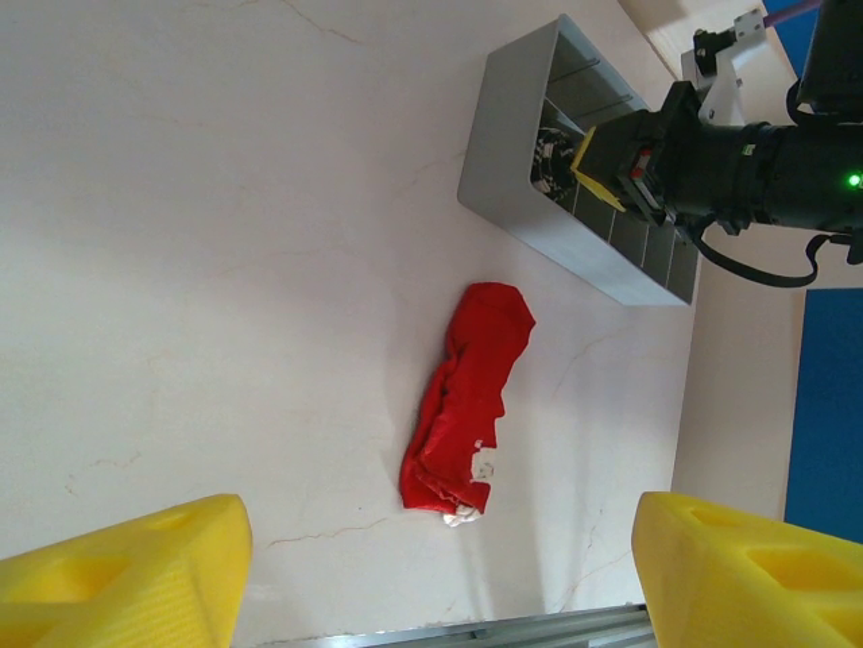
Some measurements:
gripper lateral delta to the red sock at column 464, row 398 - 0.9 inches to the right
the red sock at column 464, row 398 along-axis distance ahead of gripper - 11.8 inches
